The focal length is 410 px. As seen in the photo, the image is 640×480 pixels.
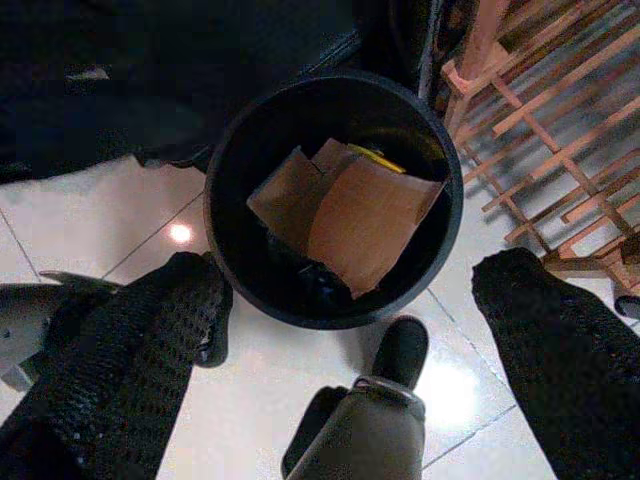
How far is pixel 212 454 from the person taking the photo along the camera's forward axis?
2.098 ft

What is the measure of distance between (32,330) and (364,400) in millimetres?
277

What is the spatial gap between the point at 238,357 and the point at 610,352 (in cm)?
63.0

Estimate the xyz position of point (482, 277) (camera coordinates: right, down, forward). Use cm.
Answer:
(4.1, 1.1, 10.1)

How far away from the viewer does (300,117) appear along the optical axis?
47.8cm

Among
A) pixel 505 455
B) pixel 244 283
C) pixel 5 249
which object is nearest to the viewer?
pixel 244 283

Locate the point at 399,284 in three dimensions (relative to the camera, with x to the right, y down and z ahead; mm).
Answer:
(84, 52, 429)

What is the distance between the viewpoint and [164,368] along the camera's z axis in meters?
0.076

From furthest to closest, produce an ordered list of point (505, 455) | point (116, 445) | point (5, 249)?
point (5, 249) → point (505, 455) → point (116, 445)

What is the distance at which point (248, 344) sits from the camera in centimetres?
64.0

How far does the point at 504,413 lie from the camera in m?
0.572

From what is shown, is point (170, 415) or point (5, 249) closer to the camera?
point (170, 415)

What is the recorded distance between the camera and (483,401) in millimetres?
580

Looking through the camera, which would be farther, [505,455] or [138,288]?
[505,455]

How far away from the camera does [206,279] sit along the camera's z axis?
0.317ft

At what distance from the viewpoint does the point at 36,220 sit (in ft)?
2.428

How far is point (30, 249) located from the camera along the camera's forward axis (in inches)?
29.12

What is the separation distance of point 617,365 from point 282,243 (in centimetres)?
48.1

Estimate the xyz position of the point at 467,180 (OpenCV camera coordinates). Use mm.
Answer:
(211, -79, 582)

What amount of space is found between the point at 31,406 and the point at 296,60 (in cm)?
41.3

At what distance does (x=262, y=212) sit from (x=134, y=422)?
1.446ft

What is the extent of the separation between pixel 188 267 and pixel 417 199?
0.382 meters

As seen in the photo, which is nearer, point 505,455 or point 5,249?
point 505,455
